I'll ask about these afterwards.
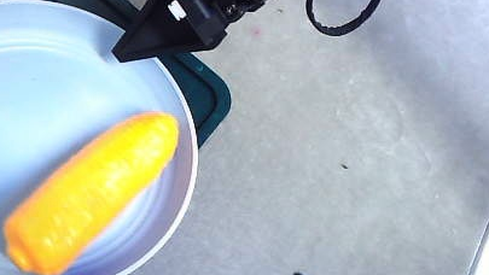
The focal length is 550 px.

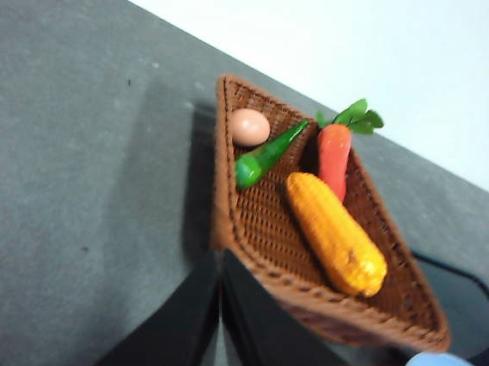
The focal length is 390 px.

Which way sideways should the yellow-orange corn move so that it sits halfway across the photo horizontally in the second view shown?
Left

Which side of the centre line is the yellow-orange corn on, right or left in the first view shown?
Left

